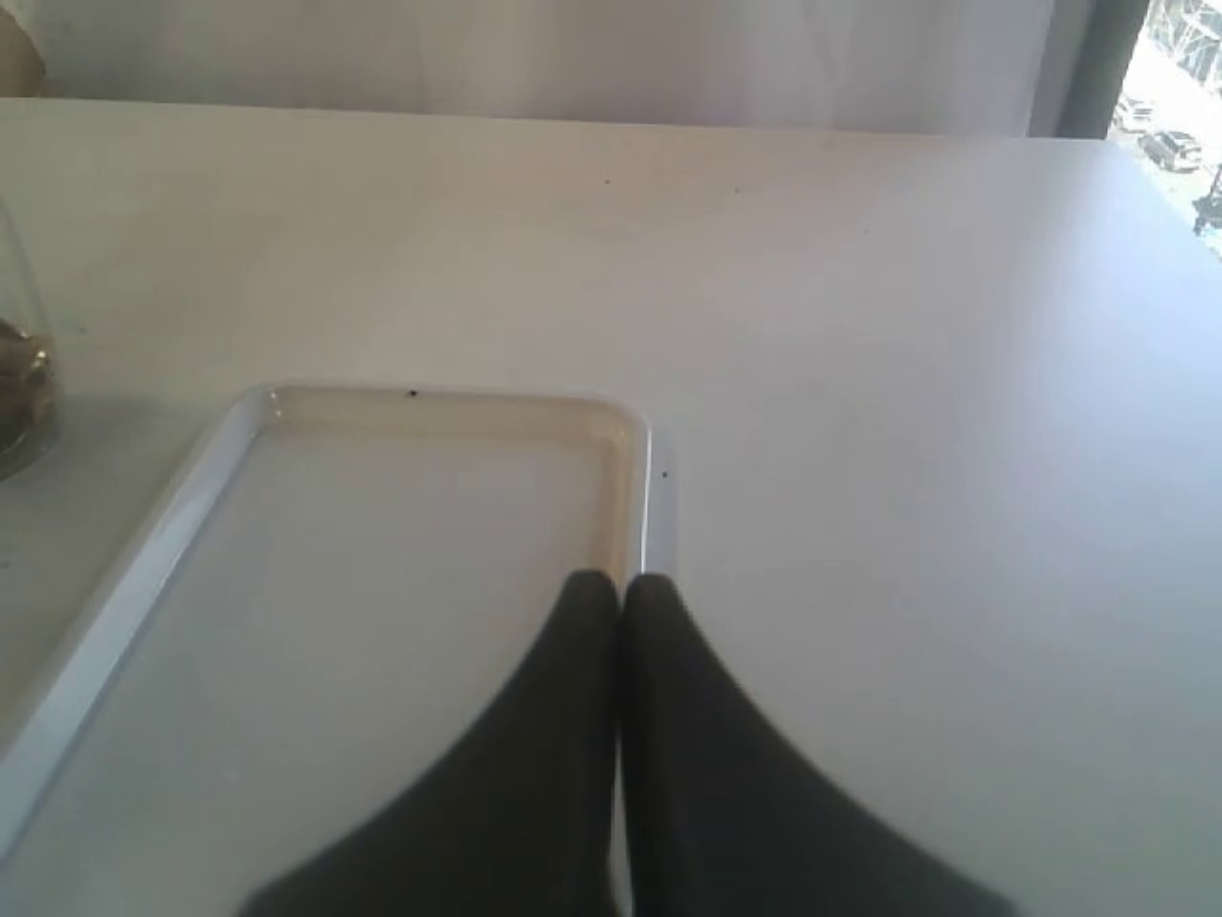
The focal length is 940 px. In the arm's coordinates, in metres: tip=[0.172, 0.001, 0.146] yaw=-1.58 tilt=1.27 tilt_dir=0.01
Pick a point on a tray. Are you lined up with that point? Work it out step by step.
Tray: at (442, 409)
Where the gripper would land, going straight down: below the picture
Gap right in the picture ~ -0.077 m
Gap up in the picture ~ 0.255 m
Picture right, in the arm's axes = (cos(yaw), sin(yaw)) = (cos(-1.58), sin(-1.58)) = (-0.009, -1.000)
Picture up, in the arm's axes = (-sin(yaw), cos(yaw)) = (1.000, -0.009)
Move = gap right * picture right + gap up * picture up = -0.077 * (-0.009, -1.000) + 0.255 * (1.000, -0.009) = (0.256, 0.075) m
Target = tip + move = (0.172, 0.001) + (0.256, 0.075) = (0.428, 0.076) m
Distance to move = sqrt(0.256**2 + 0.075**2) = 0.267 m
Lined up (within 0.02 m)? 0.267 >= 0.02, so no
